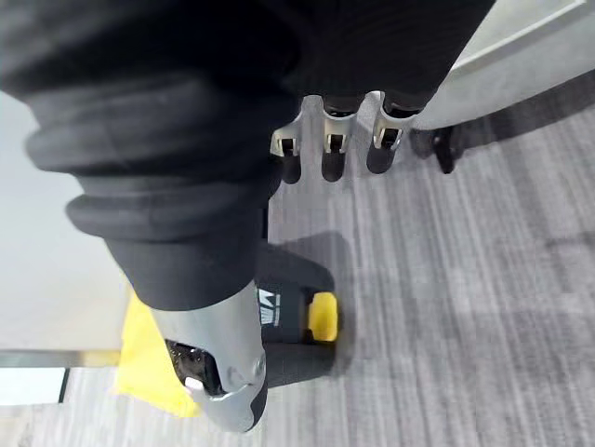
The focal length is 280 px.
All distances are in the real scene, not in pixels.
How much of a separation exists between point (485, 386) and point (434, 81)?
61.2cm

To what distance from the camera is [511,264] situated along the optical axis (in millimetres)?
534

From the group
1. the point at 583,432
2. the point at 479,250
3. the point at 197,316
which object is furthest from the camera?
the point at 479,250

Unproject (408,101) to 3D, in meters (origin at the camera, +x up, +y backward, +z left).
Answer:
(0.048, -0.102, -0.043)

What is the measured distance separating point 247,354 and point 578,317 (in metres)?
0.619

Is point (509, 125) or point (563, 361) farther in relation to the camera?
point (509, 125)

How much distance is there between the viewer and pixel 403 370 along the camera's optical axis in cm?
60.7

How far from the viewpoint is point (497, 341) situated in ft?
1.681

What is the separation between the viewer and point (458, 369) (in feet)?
1.771

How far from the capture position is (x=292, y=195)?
1.073m

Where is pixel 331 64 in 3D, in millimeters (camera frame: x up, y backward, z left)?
(37, -61, -9)

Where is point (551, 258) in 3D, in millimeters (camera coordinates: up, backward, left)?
(-44, -496, -468)

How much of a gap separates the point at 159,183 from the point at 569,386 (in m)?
0.649

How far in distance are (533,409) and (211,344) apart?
62.3cm

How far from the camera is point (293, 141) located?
14.2cm

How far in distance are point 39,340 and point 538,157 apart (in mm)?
1033

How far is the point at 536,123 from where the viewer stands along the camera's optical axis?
1.886 feet

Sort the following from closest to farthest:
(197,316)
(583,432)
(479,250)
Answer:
1. (197,316)
2. (583,432)
3. (479,250)

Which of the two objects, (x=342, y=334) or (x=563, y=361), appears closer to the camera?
(x=563, y=361)

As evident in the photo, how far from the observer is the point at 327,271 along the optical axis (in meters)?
0.833

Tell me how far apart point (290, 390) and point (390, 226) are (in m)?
0.533

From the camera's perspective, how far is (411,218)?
0.702 metres
